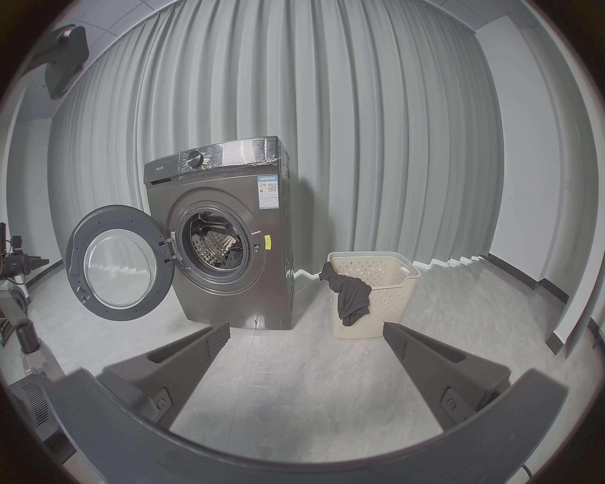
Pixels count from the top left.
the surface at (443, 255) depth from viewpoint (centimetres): 126.8
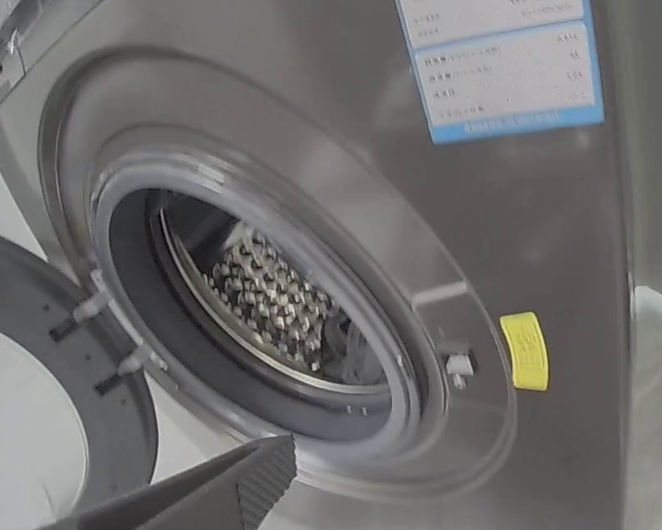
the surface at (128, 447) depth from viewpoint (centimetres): 50.6
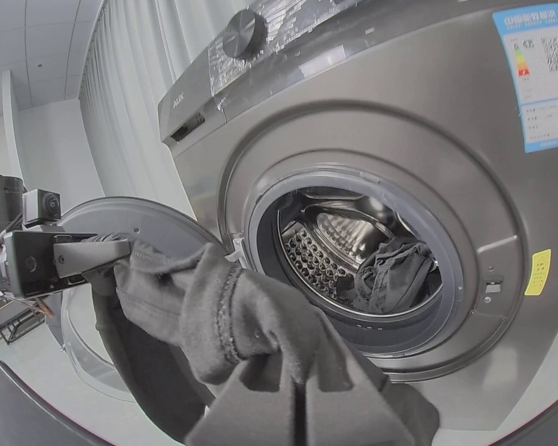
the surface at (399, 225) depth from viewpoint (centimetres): 48.7
